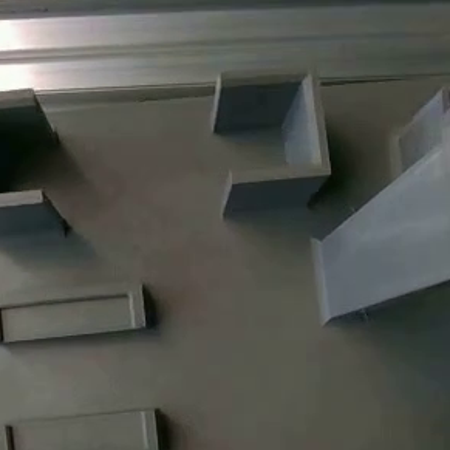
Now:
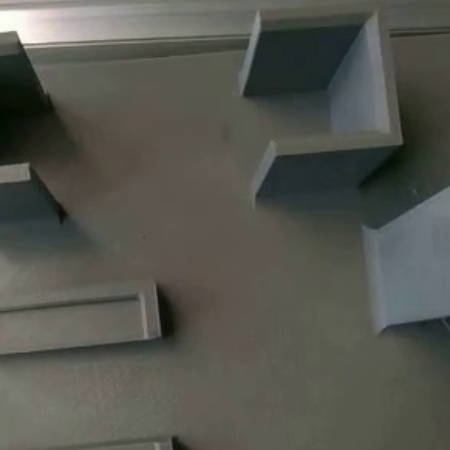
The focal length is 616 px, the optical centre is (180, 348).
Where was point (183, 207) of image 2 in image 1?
[164, 223]
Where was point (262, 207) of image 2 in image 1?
[228, 222]
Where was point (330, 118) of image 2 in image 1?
[284, 149]
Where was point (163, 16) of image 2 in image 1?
[148, 68]
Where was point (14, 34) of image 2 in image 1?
[31, 91]
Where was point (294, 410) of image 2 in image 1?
[255, 387]
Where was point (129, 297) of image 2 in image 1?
[120, 295]
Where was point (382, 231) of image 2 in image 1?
[325, 241]
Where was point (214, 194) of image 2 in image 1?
[189, 212]
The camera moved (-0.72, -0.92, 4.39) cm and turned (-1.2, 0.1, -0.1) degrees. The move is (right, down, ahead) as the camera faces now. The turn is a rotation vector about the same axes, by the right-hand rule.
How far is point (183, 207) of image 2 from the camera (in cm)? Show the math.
Same point in image 1: (164, 223)
Lens distortion: small
Without the rotation = (164, 223) rotated by (1.2, -0.1, 0.1) degrees = (163, 209)
Shift in x = 163 − 183 = -20 px
Pixels from centre = 163 − 180 = -17 px
Depth = (focal length × move right − pixels from centre × move ahead) / shift = (616 × (-0.72) − (-17) × 4.39) / (-20) = (-443.52 − (-74.63)) / (-20) = -368.89 / (-20) = 18.4 cm
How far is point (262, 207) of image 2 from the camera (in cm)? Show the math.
Same point in image 1: (228, 222)
Lens distortion: small
Without the rotation = (228, 222) rotated by (1.2, -0.1, 0.1) degrees = (227, 209)
Shift in x = 227 − 262 = -35 px
Pixels from centre = 227 − 180 = 47 px
Depth = (focal length × move right − pixels from centre × move ahead) / shift = (616 × (-0.72) − 47 × 4.39) / (-35) = (-443.52 − 206.33) / (-35) = -649.85 / (-35) = 18.6 cm
